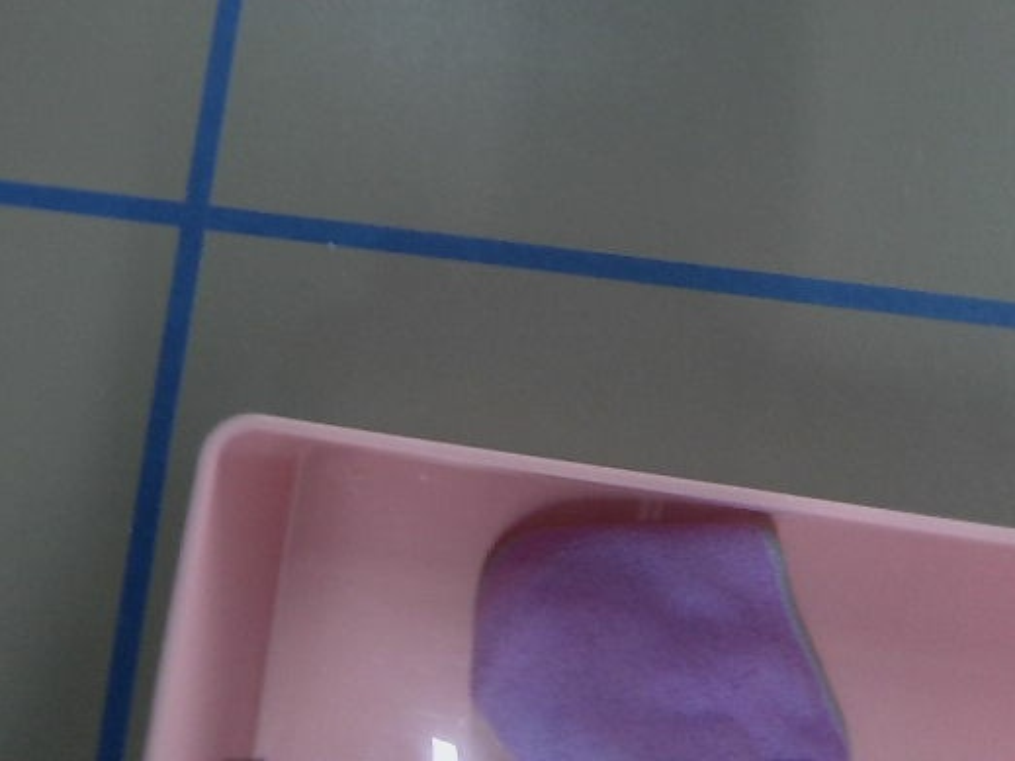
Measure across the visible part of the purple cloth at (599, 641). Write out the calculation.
Physical size ≈ 12.4 cm
Edge pixels: (476, 641), (806, 641)
Apparent size = 806 - 476 = 330 px
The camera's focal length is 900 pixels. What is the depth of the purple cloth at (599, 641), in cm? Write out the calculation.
Depth = focal length * physical size / apparent size = 900 * 12.4 / 330 = 33.8 cm
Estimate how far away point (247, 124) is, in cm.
37.2
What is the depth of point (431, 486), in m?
0.350
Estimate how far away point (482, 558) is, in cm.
34.7
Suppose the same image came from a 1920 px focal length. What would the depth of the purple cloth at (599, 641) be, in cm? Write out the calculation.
Depth = focal length * physical size / apparent size = 1920 * 12.4 / 330 = 72.1 cm
